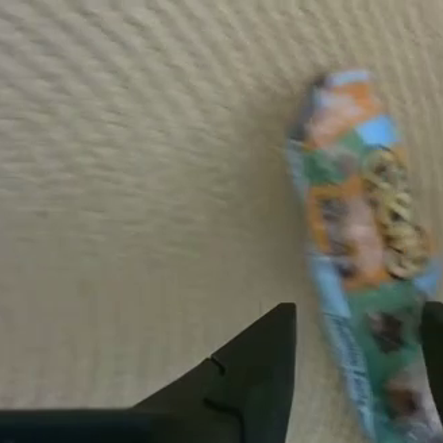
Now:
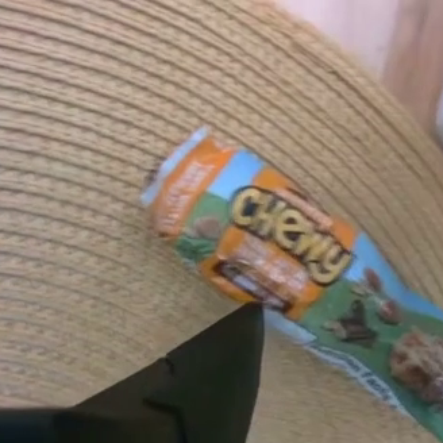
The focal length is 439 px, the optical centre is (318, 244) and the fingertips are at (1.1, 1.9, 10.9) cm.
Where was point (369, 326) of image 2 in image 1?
[403, 334]
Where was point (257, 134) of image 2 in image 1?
[402, 110]
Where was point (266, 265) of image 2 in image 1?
[360, 226]
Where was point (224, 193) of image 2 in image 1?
[366, 140]
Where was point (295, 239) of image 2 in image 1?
[394, 221]
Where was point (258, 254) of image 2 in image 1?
[360, 213]
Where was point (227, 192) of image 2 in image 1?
[369, 141]
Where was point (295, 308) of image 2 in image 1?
[355, 280]
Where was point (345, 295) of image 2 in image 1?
[404, 296]
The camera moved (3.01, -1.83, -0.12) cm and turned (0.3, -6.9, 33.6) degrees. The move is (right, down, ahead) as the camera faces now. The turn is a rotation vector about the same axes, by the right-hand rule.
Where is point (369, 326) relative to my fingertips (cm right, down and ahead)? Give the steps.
Same point in image 1: (403, 334)
Lens distortion: small
Corrected for the turn = (403, 334) rotated by (-0.3, 6.9, -33.6) degrees = (495, 260)
Shift in x = 495 - 369 = 126 px
Pixels from centre = 495 - 318 = 177 px
Depth = (focal length · move right - pixels from centre · move ahead) / shift = (439 · 3.01 - 177 · (-0.12)) / 126 = (1321.39 - (-21.24)) / 126 = 1342.63 / 126 = 10.7 cm
Right of the camera = (x - centre x) · depth / focal length = (369 - 318) · 10.7 / 439 = 1.2 cm
Down from the camera = (y - centre y) · depth / focal length = (326 - 244) · 10.7 / 439 = 2.0 cm
Offset = (right, down, depth) - fingertips = (1.2, 2.0, 10.7) - (1.1, 1.9, 10.9) = (0.1, 0.1, -0.2) cm
If I closed now, would that point be between the fingertips? yes
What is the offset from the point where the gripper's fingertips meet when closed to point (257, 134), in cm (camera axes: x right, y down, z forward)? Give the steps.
Same point in image 1: (402, 110)
Lens distortion: small
Corrected for the turn = (402, 110) rotated by (-0.3, 6.9, -33.6) degrees = (365, 70)
Shift in x = 365 - 257 = 108 px
Pixels from centre = 365 - 318 = 47 px
Depth = (focal length · move right - pixels from centre · move ahead) / shift = (439 · 3.01 - 47 · (-0.12)) / 108 = (1321.39 - (-5.64)) / 108 = 1327.03 / 108 = 12.3 cm
Right of the camera = (x - centre x) · depth / focal length = (257 - 318) · 12.3 / 439 = -1.7 cm
Down from the camera = (y - centre y) · depth / focal length = (134 - 244) · 12.3 / 439 = -3.1 cm
Offset = (right, down, depth) - fingertips = (-1.7, -3.1, 12.3) - (1.1, 1.9, 10.9) = (-2.8, -5.0, 1.4) cm
If I closed now, would that point be between the fingertips? no
